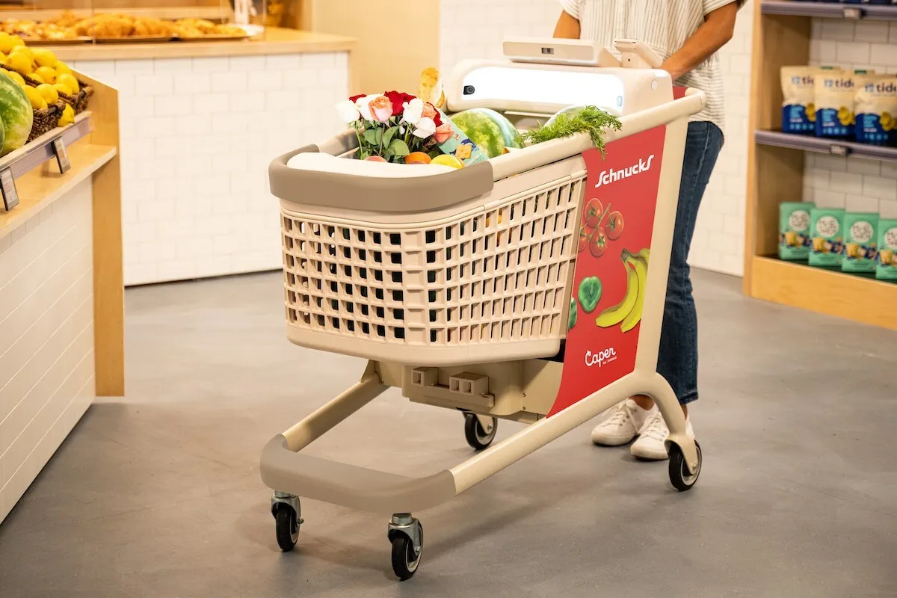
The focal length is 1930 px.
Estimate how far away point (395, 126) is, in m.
4.332
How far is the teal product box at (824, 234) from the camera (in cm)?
881.5
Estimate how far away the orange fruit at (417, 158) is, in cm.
425.6
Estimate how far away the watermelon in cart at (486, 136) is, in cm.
463.8
